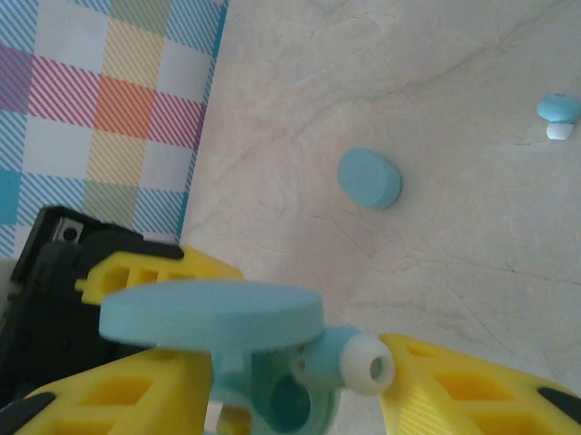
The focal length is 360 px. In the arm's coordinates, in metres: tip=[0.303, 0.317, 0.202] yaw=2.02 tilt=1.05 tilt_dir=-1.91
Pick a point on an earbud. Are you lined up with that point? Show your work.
Earbud: at (558, 109)
Spot straight below the gripper: (291, 353)
Gap right in the picture ≈ 0.030 m
Gap up in the picture ≈ 0.114 m
Picture right, in the arm's axes = (cos(yaw), sin(yaw)) = (cos(2.02), sin(2.02)) = (-0.434, 0.901)
Picture up, in the arm's axes = (-sin(yaw), cos(yaw)) = (-0.901, -0.434)
Move = gap right * picture right + gap up * picture up = 0.030 * (-0.434, 0.901) + 0.114 * (-0.901, -0.434) = (-0.116, -0.022) m
Goal = tip + move = (0.303, 0.317) + (-0.116, -0.022) = (0.187, 0.295) m
Length of the move = sqrt((-0.116)^2 + (-0.022)^2) = 0.118 m
Lined up (within 0.02 m)? 0.118 >= 0.02, so no
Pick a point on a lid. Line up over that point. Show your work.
Lid: at (209, 313)
Spot straight below the gripper: (291, 353)
Gap right in the picture ≈ 0.011 m, ignoring height (the point only appears left of the landing spot because of the viewpoint)
Gap up in the picture ≈ 0.012 m
Picture right, in the arm's axes = (cos(yaw), sin(yaw)) = (cos(2.02), sin(2.02)) = (-0.434, 0.901)
Picture up, in the arm's axes = (-sin(yaw), cos(yaw)) = (-0.901, -0.434)
Move = gap right * picture right + gap up * picture up = 0.011 * (-0.434, 0.901) + 0.012 * (-0.901, -0.434) = (-0.016, 0.005) m
Goal = tip + move = (0.303, 0.317) + (-0.016, 0.005) = (0.287, 0.322) m
Length of the move = sqrt((-0.016)^2 + 0.005^2) = 0.017 m
Lined up before moving (within 0.02 m)? 0.017 < 0.02, so yes
